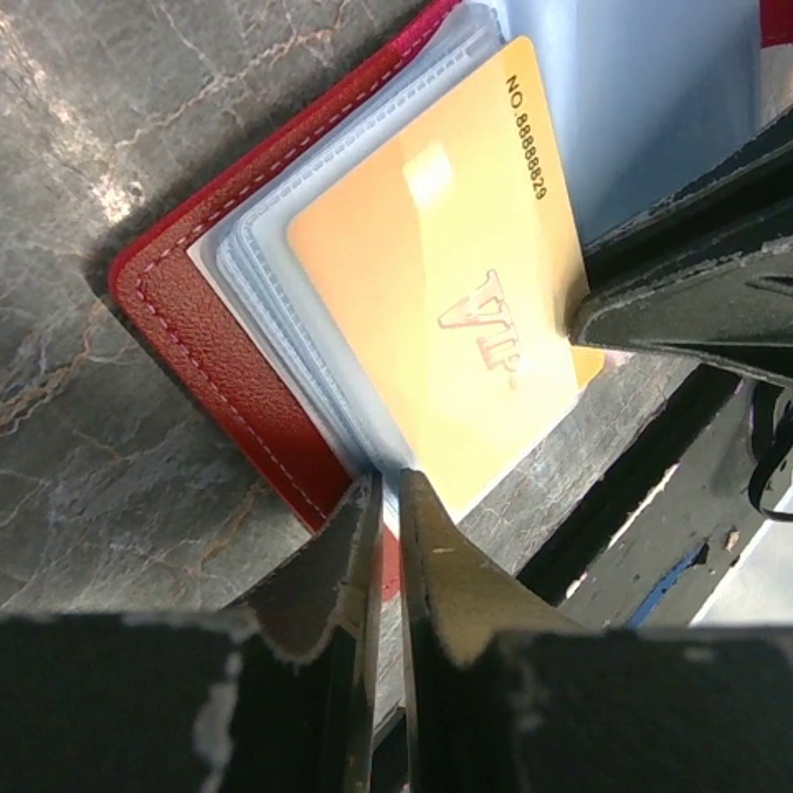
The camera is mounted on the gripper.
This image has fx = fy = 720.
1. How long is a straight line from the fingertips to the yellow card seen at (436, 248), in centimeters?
5.1 centimeters away.
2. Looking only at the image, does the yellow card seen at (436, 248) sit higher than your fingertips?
Yes.
